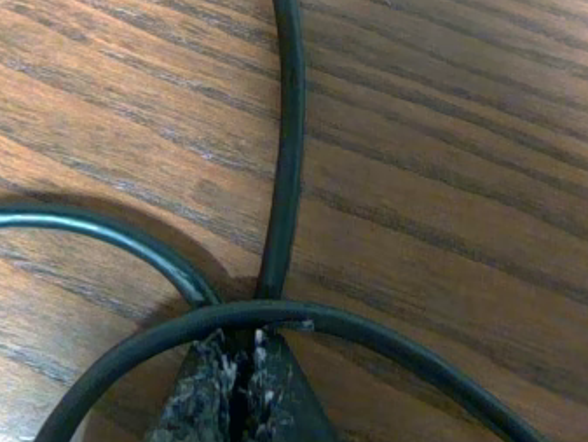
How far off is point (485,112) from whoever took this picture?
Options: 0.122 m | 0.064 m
0.122 m
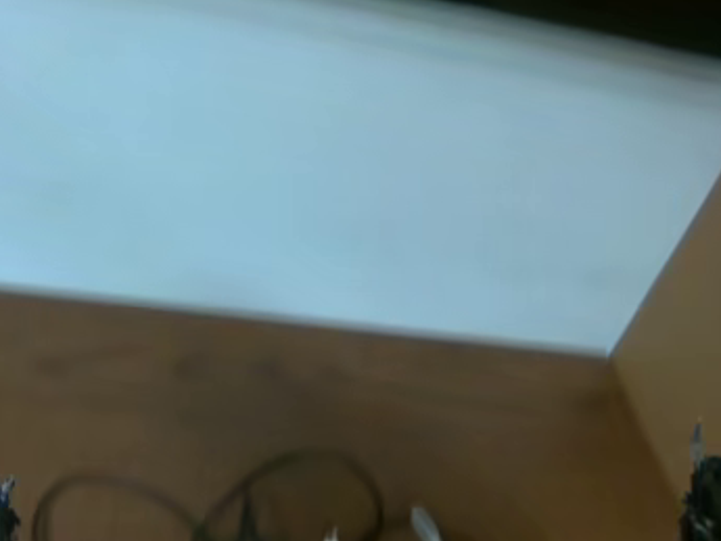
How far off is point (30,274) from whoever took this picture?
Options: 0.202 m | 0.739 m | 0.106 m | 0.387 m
0.739 m
